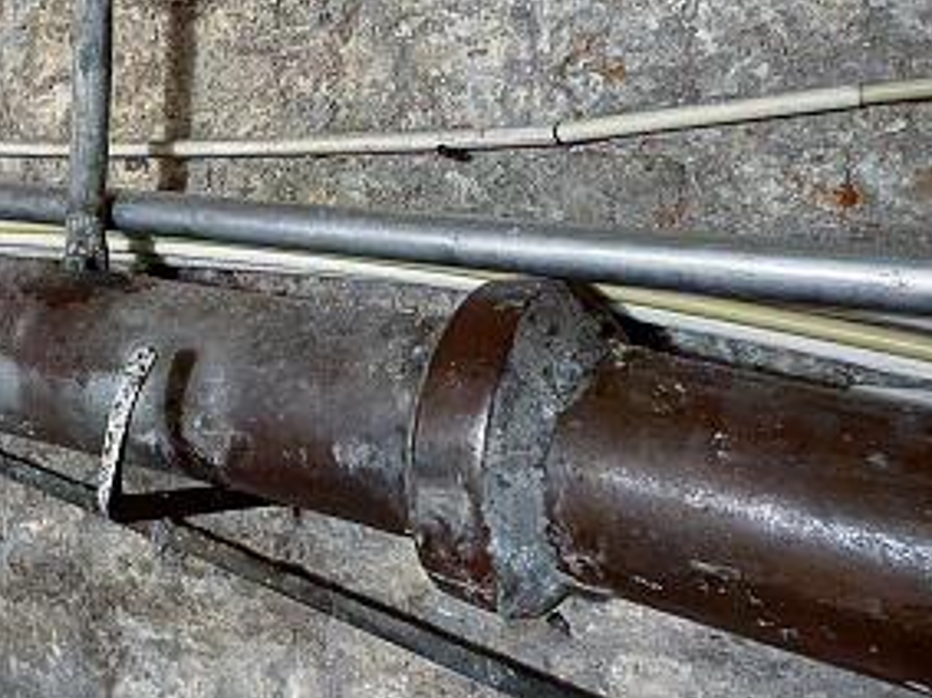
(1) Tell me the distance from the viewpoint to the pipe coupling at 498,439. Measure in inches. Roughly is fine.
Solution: 31 inches
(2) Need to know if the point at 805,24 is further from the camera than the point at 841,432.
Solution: yes
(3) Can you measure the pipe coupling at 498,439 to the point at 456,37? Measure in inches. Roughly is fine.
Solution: 16 inches
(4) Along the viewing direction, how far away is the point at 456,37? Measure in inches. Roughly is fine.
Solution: 43 inches
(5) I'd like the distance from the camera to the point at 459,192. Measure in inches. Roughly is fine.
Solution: 43 inches
